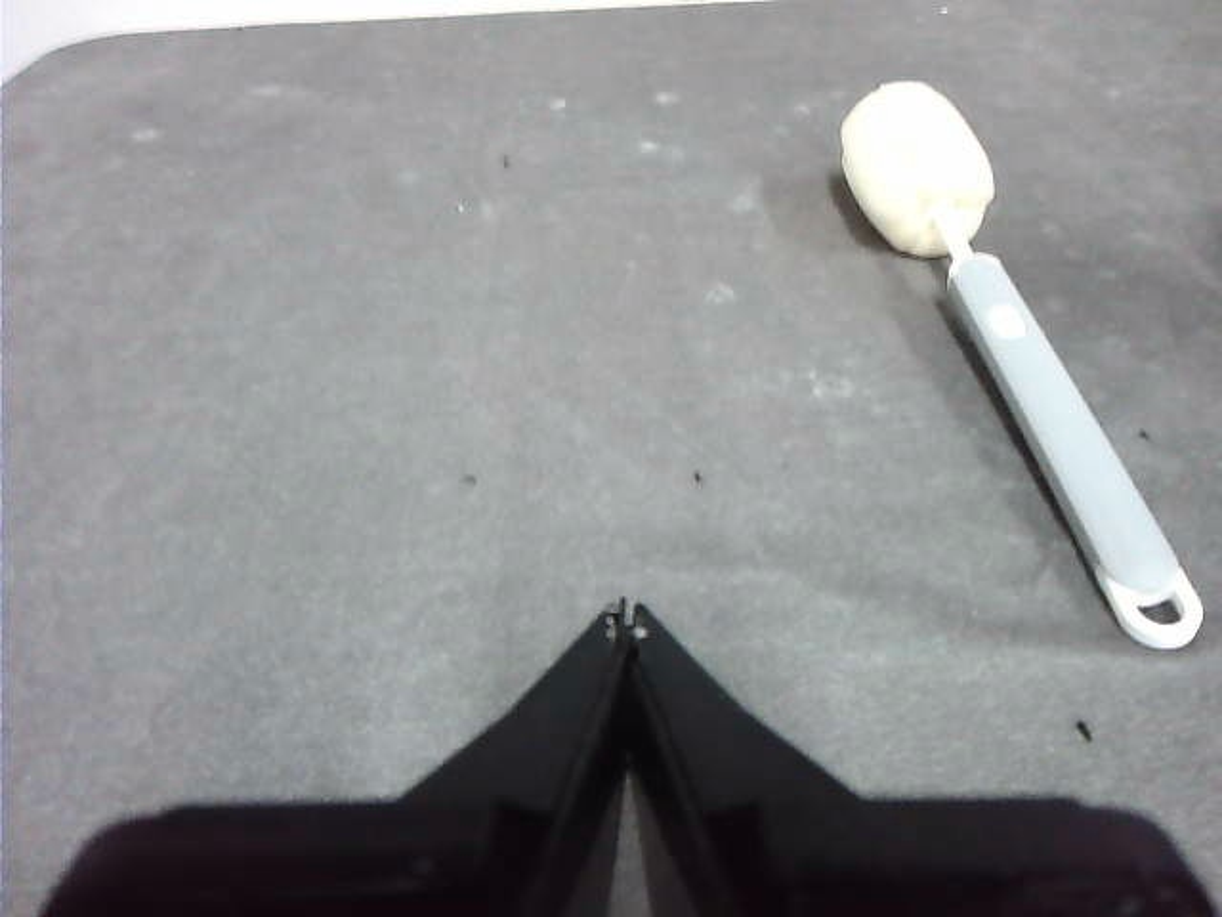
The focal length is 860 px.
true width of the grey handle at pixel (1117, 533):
2.0 centimeters
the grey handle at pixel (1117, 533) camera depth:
23.3 centimeters
